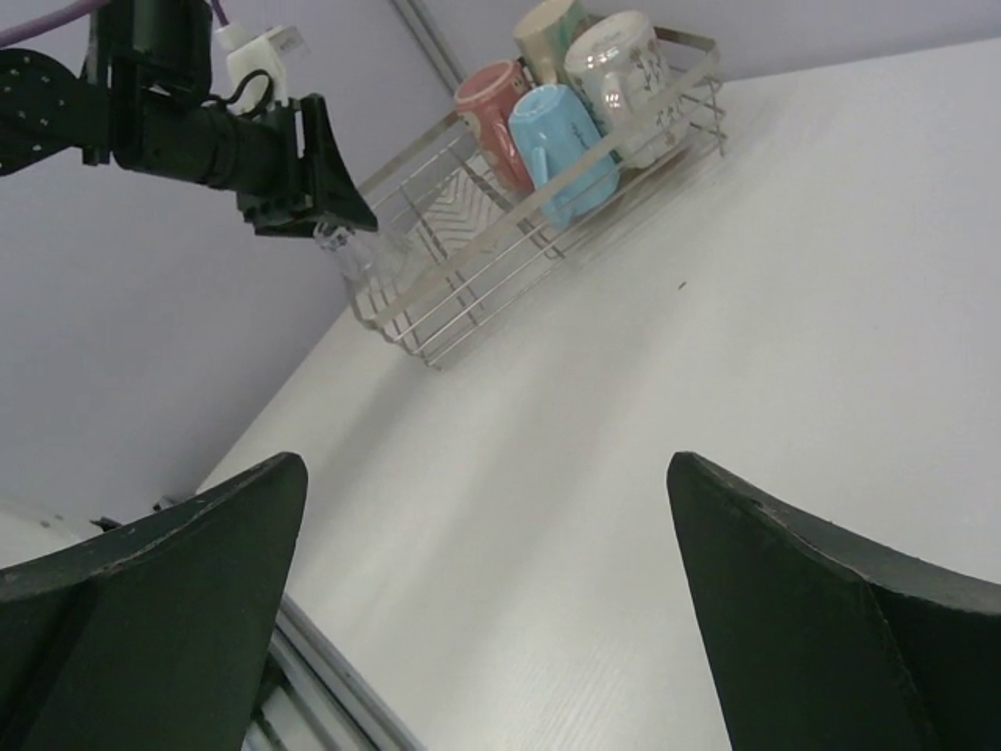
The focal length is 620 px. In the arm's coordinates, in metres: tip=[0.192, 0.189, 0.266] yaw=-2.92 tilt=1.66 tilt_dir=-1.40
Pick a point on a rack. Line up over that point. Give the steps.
Rack: at (471, 246)
Spot straight below the gripper: (748, 737)
Error right in the picture: about -0.104 m
Error up in the picture: about 0.378 m
Picture right, in the arm's axes = (cos(yaw), sin(yaw)) = (cos(-2.92), sin(-2.92)) = (-0.976, -0.220)
Picture up, in the arm's axes = (-sin(yaw), cos(yaw)) = (0.220, -0.976)
Move = error right * picture right + error up * picture up = -0.104 * (-0.976, -0.220) + 0.378 * (0.220, -0.976) = (0.185, -0.346) m
Goal = tip + move = (0.192, 0.189) + (0.185, -0.346) = (0.377, -0.157) m
Length of the move = sqrt(0.185^2 + (-0.346)^2) = 0.392 m
Already lined up (within 0.02 m)? 0.392 >= 0.02, so no
